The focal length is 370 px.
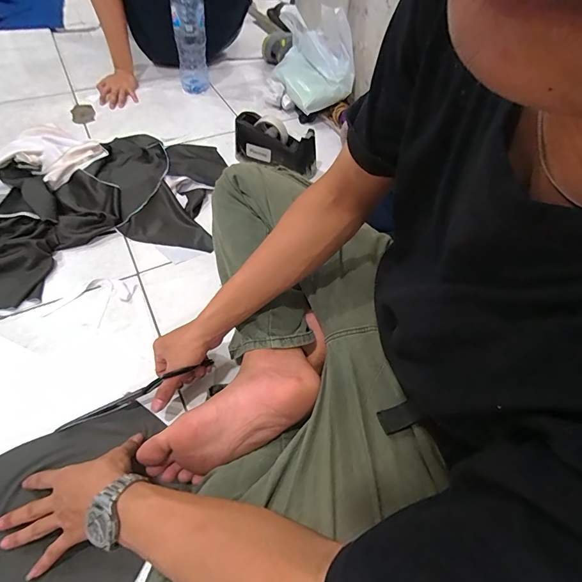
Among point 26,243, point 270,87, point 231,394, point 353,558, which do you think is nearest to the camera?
point 353,558

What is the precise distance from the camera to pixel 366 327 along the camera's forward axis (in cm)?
48.5

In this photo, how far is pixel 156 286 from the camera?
2.235 feet

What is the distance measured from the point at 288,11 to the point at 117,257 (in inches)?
35.08

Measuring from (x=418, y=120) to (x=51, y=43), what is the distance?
5.191 feet

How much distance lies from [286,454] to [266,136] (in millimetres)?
707

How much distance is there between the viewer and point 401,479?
0.377m

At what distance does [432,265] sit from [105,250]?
25.07 inches

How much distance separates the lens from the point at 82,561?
1.413ft

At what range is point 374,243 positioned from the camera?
23.09 inches

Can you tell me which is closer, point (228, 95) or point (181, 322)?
point (181, 322)

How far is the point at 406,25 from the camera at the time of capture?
281 millimetres

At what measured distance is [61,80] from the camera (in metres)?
1.125

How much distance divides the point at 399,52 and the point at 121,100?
3.344ft

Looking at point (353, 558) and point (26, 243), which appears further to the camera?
point (26, 243)

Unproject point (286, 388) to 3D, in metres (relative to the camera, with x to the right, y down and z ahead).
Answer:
(-0.006, 0.117, 0.440)

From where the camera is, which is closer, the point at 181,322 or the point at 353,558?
the point at 353,558

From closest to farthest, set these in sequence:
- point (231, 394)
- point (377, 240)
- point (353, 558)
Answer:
point (353, 558) < point (231, 394) < point (377, 240)

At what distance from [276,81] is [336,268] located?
2.514 feet

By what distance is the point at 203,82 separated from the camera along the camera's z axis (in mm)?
1125

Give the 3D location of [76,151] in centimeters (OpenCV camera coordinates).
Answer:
(-48.5, -31.6, 83.1)

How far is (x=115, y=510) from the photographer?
0.351 metres

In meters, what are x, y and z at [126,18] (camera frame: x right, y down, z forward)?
(-0.495, -0.818, 1.107)
